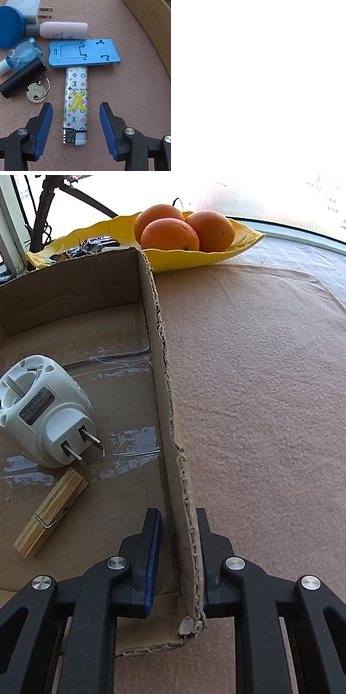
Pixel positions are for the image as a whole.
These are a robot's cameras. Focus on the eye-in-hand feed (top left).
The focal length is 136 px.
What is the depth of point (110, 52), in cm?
14.6
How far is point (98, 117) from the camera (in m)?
0.134
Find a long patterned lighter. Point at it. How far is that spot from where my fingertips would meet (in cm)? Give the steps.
Where the fingertips would meet: pixel (76, 106), depth ≈ 13.1 cm
Long patterned lighter: pixel (75, 98), depth ≈ 12.7 cm
Ahead = object depth - fingertip depth = 12.7 - 13.1 = -0.4 cm
Right of the fingertips ≈ 0.0 cm
Down from the fingertips ≈ -0.8 cm
Straight-line distance = √(ahead² + right² + down²) = √((-0.4)² + 0.0² + (-0.8)²) = 0.9 cm
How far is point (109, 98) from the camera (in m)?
0.142
